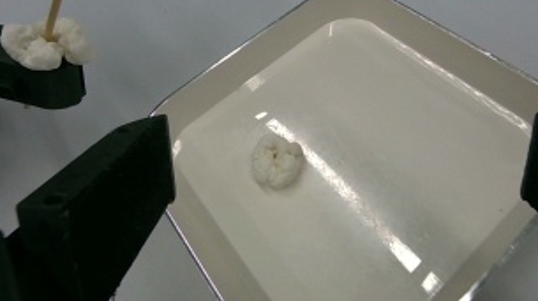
How wide do my fingers need to spread to hold the white puff at [277, 155]? A rough figure will do.
2cm or so.
hey which is further back, the white puff at [277, 155] or the thin wooden stick at [53, 14]
That would be the white puff.
